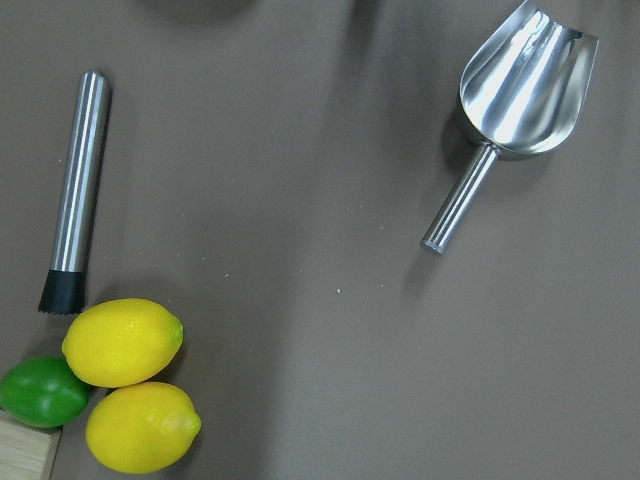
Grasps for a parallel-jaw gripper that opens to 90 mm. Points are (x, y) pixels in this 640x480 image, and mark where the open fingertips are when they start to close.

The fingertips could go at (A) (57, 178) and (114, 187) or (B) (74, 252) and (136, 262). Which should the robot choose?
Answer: A

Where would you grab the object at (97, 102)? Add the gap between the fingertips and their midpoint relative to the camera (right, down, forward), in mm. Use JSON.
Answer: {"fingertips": [[58, 190], [110, 195]], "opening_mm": 46, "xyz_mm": [-204, -39, 399]}

